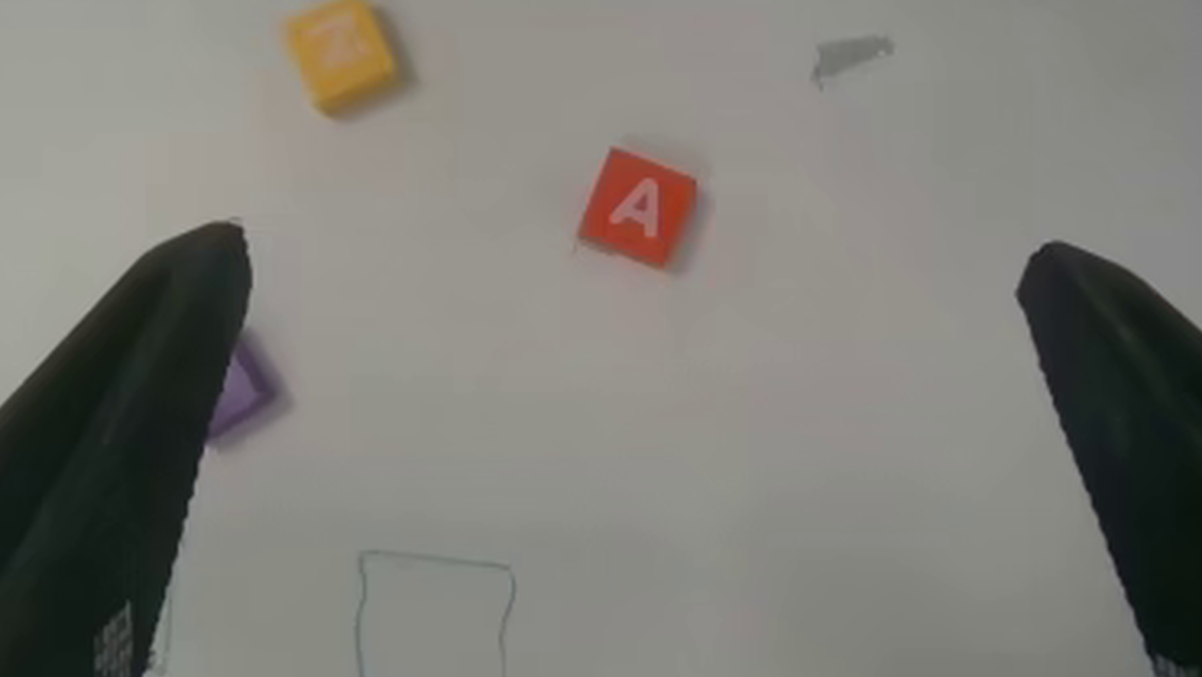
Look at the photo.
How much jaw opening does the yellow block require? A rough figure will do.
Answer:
3 cm
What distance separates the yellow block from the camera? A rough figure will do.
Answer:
34 cm
